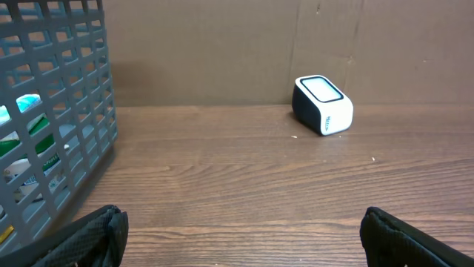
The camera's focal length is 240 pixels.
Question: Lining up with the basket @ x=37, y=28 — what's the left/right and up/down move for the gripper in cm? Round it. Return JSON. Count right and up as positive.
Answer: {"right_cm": -18, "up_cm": 6}

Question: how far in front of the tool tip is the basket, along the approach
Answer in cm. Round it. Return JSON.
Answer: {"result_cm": 16}

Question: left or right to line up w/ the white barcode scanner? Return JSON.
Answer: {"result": "right"}

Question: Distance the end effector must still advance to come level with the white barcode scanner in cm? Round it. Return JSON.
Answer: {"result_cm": 37}

